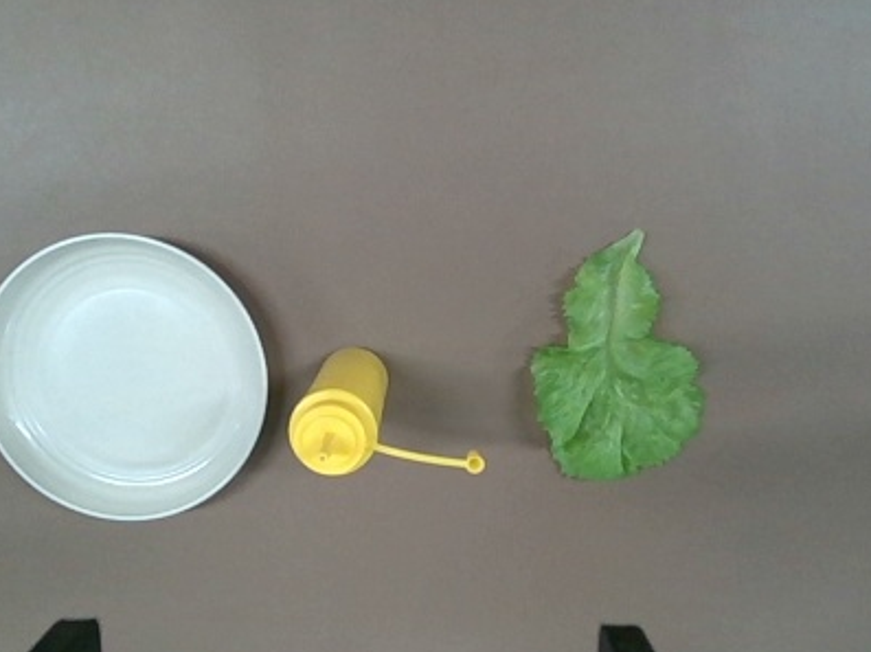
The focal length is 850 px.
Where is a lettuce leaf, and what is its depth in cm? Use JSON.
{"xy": [619, 400], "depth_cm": 57.7}
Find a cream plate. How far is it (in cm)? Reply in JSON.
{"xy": [117, 354], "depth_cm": 58.6}
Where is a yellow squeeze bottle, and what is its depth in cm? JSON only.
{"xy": [336, 416], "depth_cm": 44.0}
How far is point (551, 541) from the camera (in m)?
0.612
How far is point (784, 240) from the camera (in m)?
0.572
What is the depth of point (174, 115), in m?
0.562
